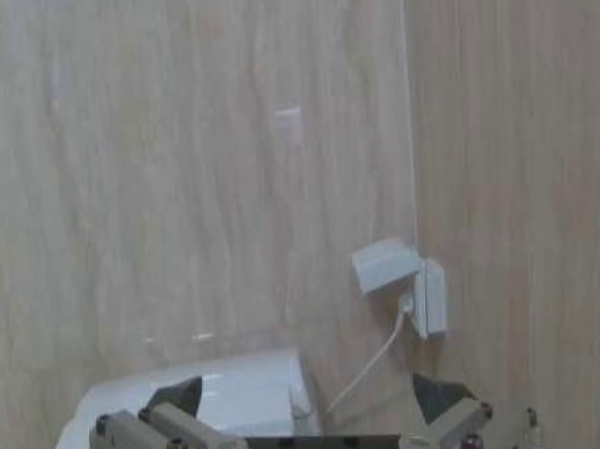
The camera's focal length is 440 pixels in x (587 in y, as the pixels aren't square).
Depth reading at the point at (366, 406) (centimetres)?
95.8

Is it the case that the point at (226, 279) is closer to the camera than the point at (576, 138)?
Nope.

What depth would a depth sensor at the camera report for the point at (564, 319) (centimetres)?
46.2

